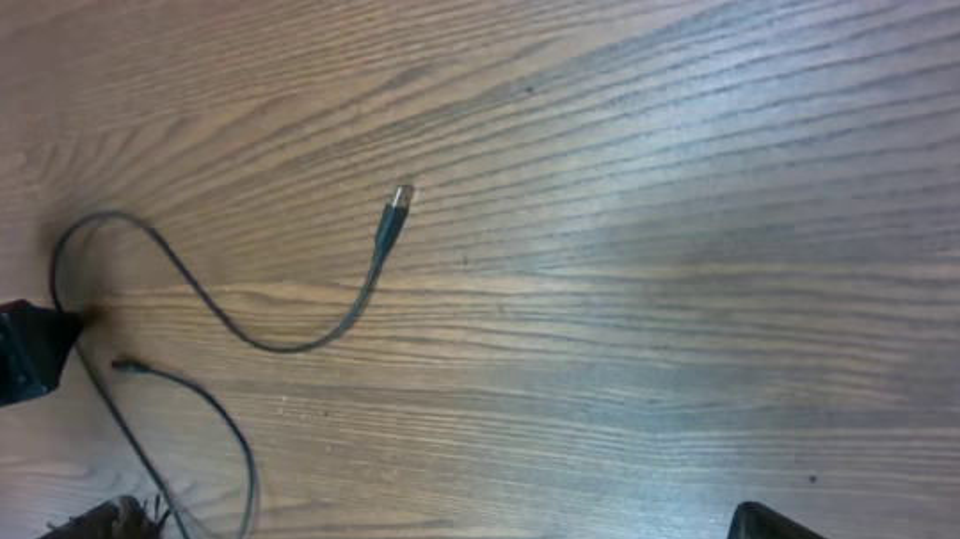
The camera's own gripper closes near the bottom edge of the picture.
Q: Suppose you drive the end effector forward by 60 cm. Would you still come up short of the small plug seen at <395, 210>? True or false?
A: False
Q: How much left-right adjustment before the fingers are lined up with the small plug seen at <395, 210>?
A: 34 mm to the left
